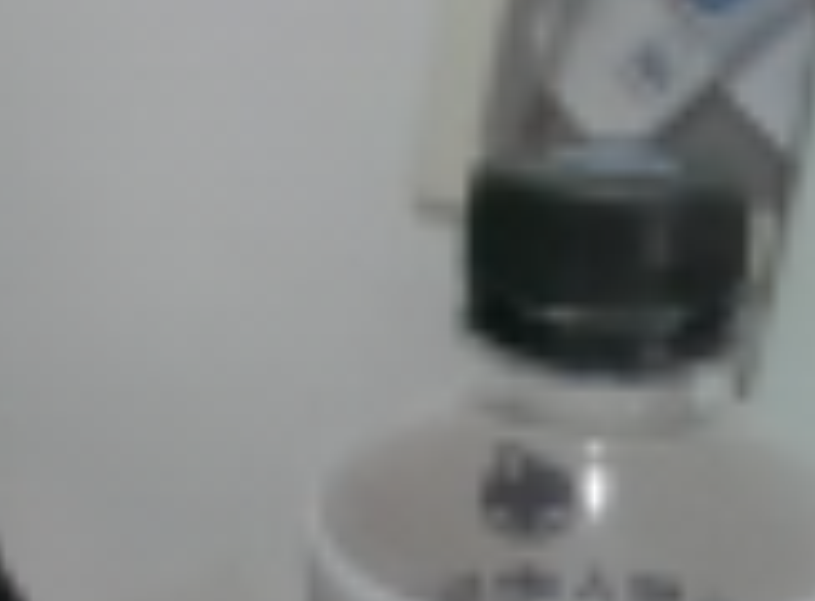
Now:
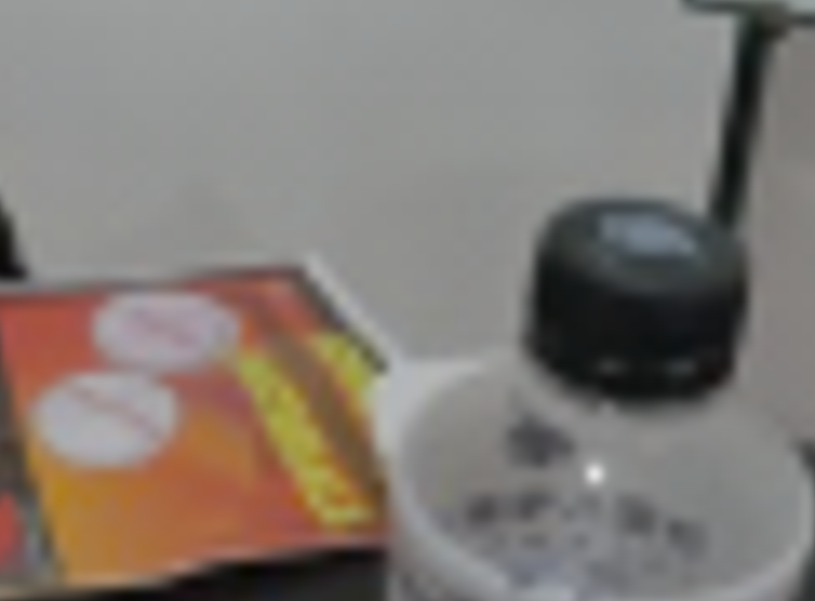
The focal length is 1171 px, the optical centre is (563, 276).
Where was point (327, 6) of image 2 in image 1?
[367, 418]
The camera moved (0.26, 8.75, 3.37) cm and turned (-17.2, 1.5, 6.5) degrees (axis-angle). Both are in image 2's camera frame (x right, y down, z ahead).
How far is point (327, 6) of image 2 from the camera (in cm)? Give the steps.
Same point in image 1: (367, 418)
Lens distortion: too large to triangulate
Depth by eye ≈ 118.6 cm
